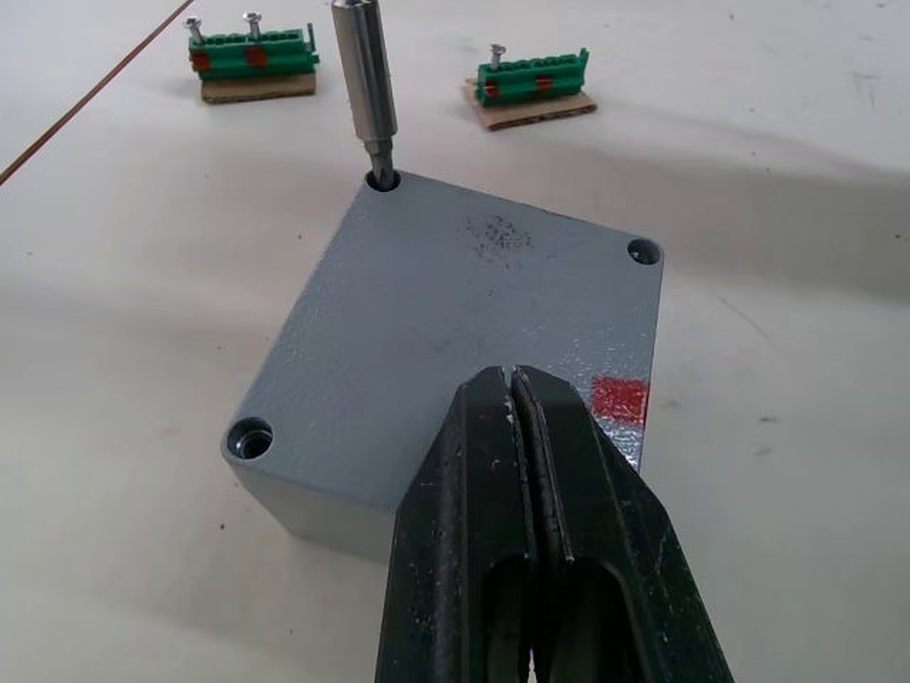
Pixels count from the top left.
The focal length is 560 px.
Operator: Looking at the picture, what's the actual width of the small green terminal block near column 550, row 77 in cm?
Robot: Looks like 1.5 cm.
